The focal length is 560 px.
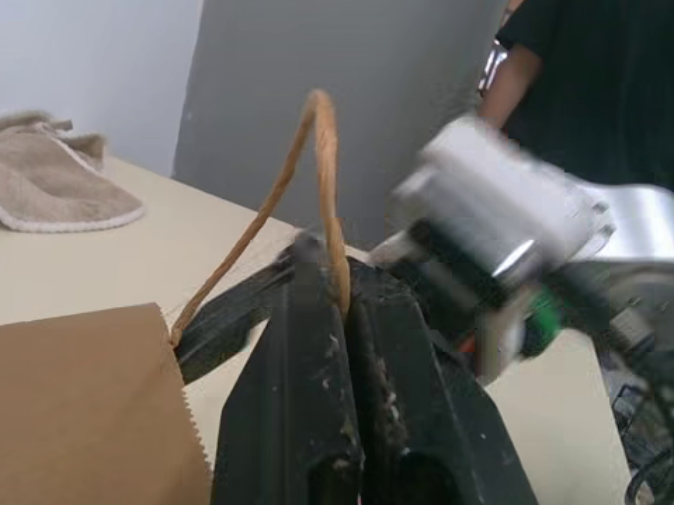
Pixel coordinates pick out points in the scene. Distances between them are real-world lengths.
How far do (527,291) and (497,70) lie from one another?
899mm

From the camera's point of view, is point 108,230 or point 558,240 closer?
point 558,240

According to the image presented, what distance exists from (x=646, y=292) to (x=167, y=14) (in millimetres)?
839

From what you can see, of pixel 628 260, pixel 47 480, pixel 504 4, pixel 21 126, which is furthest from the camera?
pixel 504 4

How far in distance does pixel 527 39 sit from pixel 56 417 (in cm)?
99.7

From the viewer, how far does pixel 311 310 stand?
73 millimetres

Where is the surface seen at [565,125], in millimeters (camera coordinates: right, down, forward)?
(385, -216, 960)

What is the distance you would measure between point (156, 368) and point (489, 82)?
0.96m

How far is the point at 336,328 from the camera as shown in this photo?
70 millimetres

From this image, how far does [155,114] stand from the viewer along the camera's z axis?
93.4cm

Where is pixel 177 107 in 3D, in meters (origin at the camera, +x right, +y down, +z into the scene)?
(-0.291, -0.266, 0.985)

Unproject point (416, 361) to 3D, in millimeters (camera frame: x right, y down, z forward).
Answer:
(9, 13, 66)

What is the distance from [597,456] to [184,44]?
84.7 centimetres

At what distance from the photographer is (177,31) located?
0.90 meters

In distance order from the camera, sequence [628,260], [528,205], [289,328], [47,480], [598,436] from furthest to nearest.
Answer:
[598,436] > [628,260] > [528,205] > [47,480] > [289,328]

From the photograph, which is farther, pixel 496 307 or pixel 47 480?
pixel 496 307

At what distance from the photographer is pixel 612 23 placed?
37.16 inches

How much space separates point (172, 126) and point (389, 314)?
39.49 inches

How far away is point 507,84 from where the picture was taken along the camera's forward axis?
95.4 cm

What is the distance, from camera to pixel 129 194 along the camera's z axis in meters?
0.64

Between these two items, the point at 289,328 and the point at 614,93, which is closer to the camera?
the point at 289,328

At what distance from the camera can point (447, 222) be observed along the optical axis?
0.14 metres

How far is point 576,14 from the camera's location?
94.2 cm
